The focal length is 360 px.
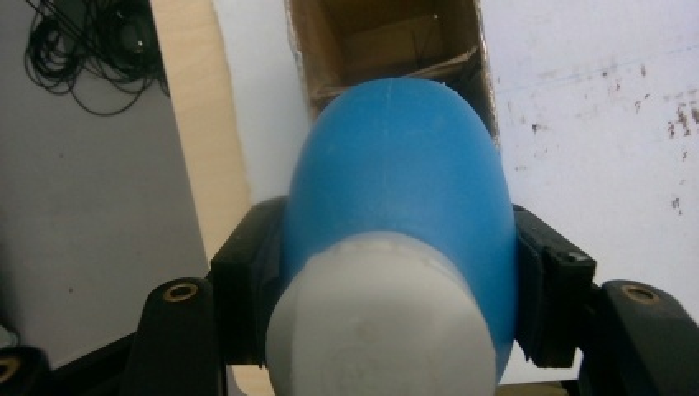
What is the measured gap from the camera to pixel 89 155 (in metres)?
1.182

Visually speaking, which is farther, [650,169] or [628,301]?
[650,169]

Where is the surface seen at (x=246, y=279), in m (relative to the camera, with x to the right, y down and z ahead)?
(-0.021, 0.017, 0.074)

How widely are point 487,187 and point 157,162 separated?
123.8 cm

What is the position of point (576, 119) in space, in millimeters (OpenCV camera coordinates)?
(216, -75, 339)

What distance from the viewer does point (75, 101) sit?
117.5 centimetres

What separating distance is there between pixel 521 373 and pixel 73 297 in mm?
1448

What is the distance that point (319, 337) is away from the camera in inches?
2.29

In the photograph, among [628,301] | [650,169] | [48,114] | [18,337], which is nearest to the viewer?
[628,301]

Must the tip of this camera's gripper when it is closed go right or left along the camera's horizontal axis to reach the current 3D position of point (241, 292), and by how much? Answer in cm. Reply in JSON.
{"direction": "left", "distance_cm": 3.2}

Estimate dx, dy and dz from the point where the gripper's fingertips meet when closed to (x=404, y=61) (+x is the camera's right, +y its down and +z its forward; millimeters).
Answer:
(45, -144, 244)

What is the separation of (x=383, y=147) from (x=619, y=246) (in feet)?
1.209

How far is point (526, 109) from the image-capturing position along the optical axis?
13.61 inches

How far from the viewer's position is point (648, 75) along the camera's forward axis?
32.6 cm

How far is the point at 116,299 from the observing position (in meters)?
1.210

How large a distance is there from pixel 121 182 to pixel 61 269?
40.1cm

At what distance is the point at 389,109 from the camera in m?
0.088

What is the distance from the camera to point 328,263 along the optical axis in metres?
0.064

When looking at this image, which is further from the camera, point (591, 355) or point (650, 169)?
point (650, 169)

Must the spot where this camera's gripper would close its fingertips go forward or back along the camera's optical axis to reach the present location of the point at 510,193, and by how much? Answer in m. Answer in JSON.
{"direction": "forward", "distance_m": 0.242}

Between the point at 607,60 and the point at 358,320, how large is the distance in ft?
1.284

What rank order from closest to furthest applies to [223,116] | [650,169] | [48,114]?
1. [650,169]
2. [223,116]
3. [48,114]

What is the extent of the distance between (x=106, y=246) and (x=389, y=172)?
1.404 metres

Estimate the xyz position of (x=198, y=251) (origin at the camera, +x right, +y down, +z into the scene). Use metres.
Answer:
(-0.481, 0.169, 1.135)

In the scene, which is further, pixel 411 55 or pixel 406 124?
pixel 411 55

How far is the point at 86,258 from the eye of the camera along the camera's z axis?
3.989 ft

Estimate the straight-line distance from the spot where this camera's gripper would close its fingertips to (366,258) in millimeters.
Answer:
51
